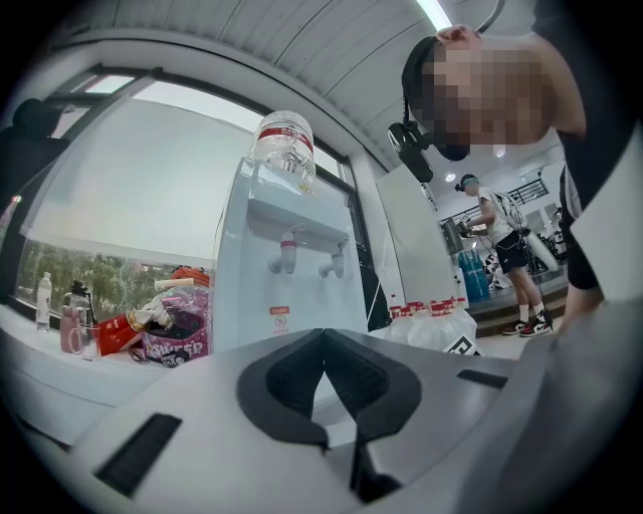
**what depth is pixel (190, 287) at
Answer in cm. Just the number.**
40.0

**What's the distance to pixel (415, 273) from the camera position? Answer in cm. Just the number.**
113.8

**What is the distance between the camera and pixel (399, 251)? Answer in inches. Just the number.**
50.2

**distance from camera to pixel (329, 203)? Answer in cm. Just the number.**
33.9

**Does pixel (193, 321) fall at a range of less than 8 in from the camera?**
no

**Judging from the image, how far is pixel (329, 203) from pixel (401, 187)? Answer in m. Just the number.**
1.374

